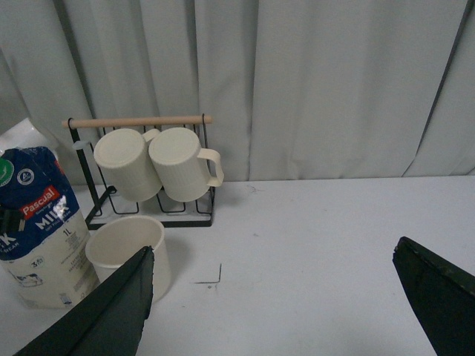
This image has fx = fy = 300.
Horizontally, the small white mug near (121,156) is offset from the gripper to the left.
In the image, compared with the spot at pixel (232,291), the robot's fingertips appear higher.
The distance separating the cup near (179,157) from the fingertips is 13.2 inches.
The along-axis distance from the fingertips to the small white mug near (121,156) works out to 12.0 inches.
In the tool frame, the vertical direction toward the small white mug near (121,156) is down.
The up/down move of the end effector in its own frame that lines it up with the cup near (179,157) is 4.4 inches down.
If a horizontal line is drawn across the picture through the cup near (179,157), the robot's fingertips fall below it.
